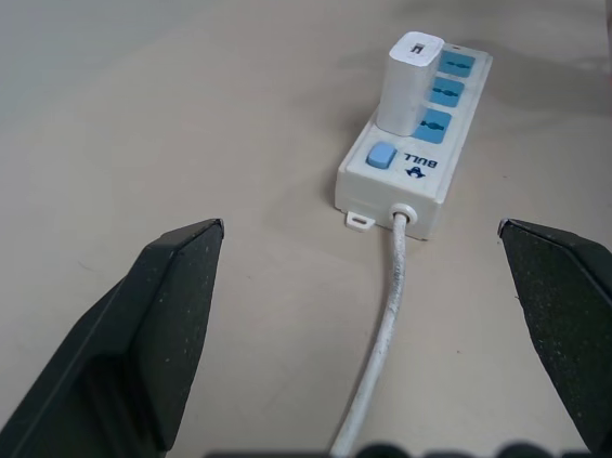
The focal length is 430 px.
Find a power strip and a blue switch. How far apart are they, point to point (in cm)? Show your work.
Power strip: pixel (398, 170), depth ≈ 21.6 cm
Blue switch: pixel (382, 152), depth ≈ 21.8 cm
Gap in the image plane ≈ 1.2 cm
Depth gap = 21.8 − 21.6 = 0.2 cm
Distance = √(gap in the image plane² + depth gap²) = √(1.2² + 0.2²) = 1.2 cm
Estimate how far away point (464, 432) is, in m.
0.163
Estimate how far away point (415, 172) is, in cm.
21.5
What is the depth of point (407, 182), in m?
0.211
